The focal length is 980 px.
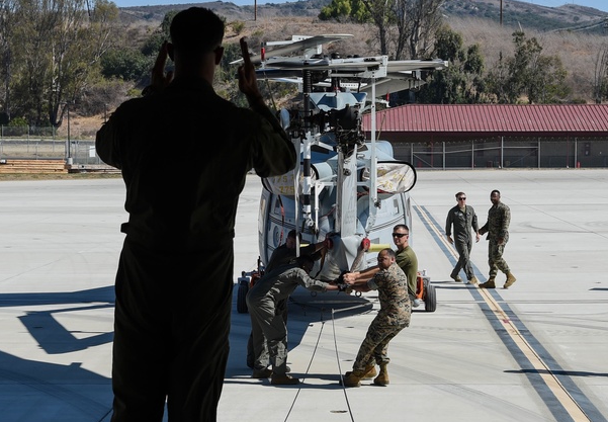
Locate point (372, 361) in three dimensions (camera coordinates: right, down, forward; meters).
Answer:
(0.74, 1.62, 10.50)

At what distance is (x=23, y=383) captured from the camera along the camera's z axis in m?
10.8

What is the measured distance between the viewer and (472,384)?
1049 cm

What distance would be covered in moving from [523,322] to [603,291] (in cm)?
321

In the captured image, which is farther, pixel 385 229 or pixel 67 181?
pixel 67 181

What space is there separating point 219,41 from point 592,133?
6356cm

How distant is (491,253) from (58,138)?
63.3 m

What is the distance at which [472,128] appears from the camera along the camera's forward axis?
64.1 metres

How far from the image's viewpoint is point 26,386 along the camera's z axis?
10.7 meters

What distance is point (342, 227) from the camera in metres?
12.5

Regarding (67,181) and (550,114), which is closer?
(67,181)

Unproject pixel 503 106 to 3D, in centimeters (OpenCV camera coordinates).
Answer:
(1367, -714, 6722)

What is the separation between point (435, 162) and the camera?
63.7m

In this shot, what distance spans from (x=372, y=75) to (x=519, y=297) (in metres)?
6.03

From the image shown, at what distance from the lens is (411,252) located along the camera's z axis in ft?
40.2

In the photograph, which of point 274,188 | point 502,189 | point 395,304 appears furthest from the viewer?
point 502,189

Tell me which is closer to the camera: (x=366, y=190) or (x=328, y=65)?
(x=328, y=65)

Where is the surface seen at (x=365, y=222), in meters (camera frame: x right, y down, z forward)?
(0.87, 0.16, 13.86)

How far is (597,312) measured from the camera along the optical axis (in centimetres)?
1489

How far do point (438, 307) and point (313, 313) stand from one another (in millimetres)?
2175

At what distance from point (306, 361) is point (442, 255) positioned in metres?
11.0

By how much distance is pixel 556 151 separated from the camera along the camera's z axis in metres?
64.8

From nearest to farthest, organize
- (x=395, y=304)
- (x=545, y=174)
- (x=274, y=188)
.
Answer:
(x=395, y=304) → (x=274, y=188) → (x=545, y=174)
